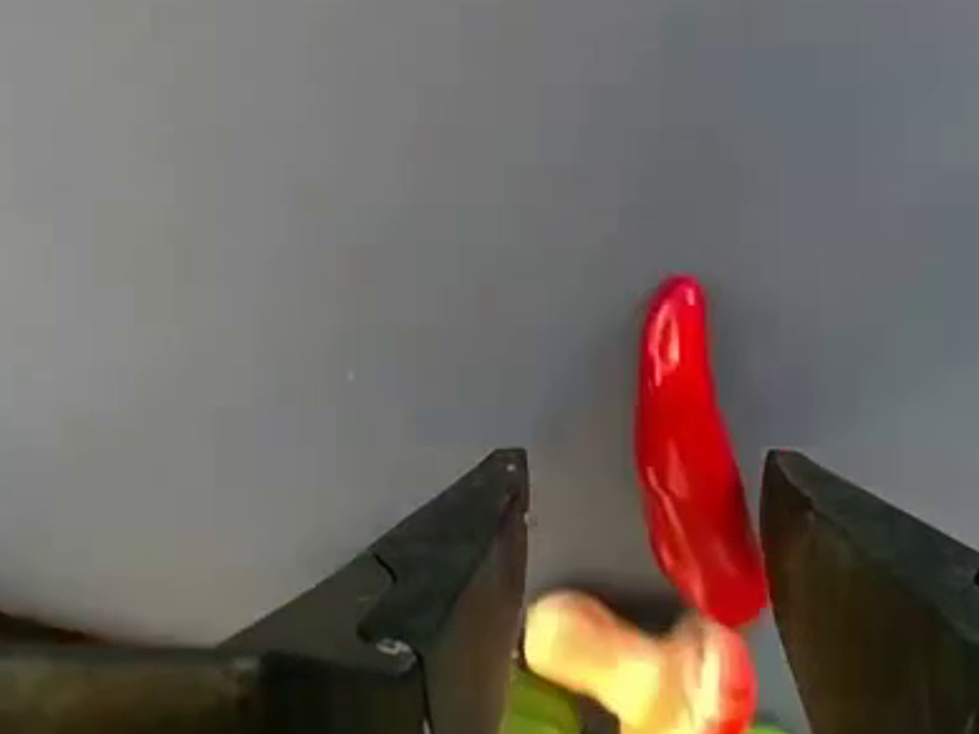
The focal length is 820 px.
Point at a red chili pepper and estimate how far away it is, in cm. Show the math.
Pixel: (697, 515)
Edge pixels: (651, 305), (721, 620)
Size in pixels = sqrt((721 - 651)**2 + (620 - 305)**2) = 323 px
True size ~ 4.2 cm
Distance = focal length * true size / size in pixels = 820 * 4.2 / 323 = 10.7 cm
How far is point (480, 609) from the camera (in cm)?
7.5
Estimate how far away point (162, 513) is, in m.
0.129
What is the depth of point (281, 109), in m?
0.089
